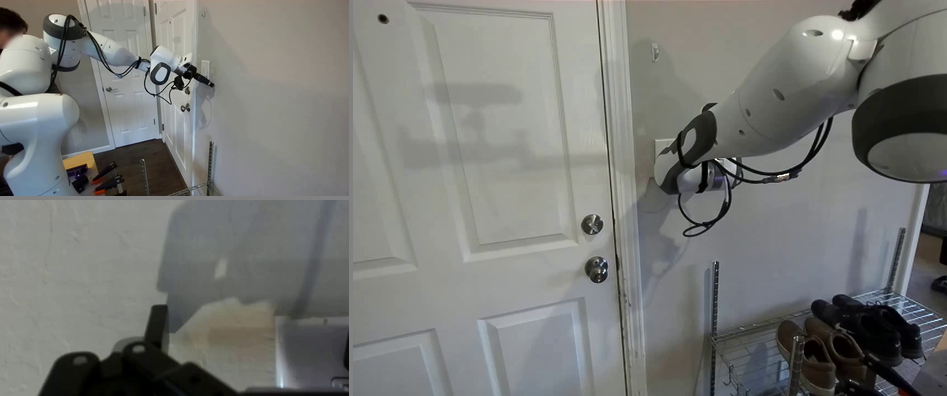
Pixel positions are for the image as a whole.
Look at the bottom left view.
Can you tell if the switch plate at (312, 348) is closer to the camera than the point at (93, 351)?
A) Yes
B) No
A) Yes

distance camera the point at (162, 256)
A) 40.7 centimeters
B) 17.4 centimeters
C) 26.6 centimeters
B) 17.4 centimeters

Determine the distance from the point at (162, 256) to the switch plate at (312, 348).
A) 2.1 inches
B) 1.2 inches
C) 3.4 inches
C) 3.4 inches

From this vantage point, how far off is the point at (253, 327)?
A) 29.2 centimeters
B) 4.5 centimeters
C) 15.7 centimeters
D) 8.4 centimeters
C) 15.7 centimeters

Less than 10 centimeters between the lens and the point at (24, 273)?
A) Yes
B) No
B) No

